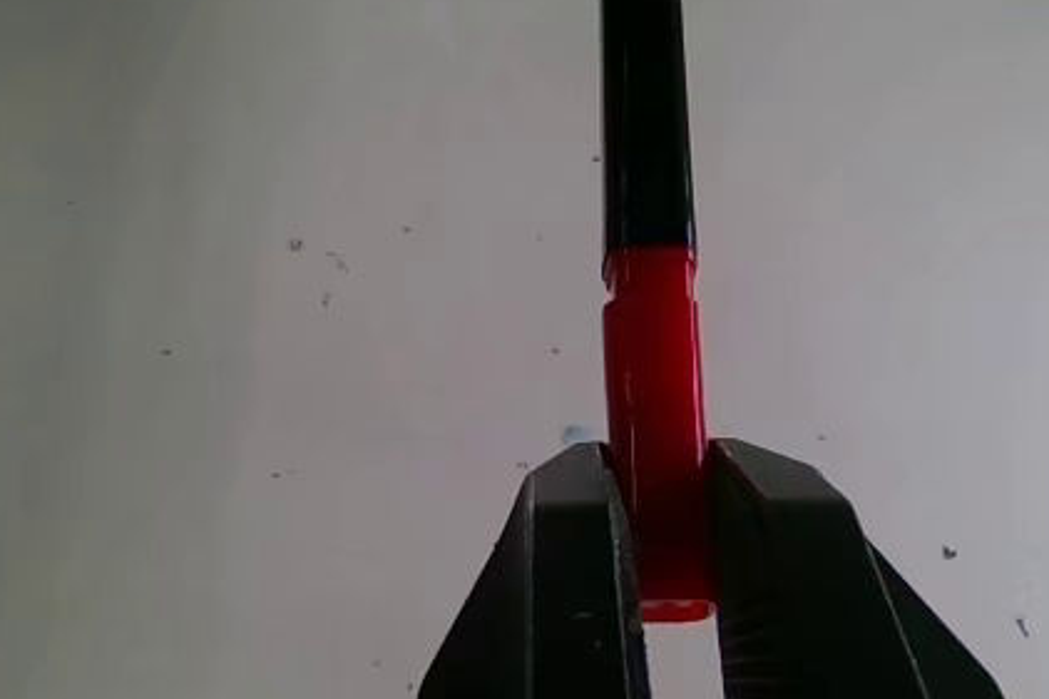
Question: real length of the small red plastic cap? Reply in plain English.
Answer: A ruler laid along the small red plastic cap would read about 39mm.

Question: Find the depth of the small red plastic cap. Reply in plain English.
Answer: Along the camera's viewing axis, the small red plastic cap is 102mm out.

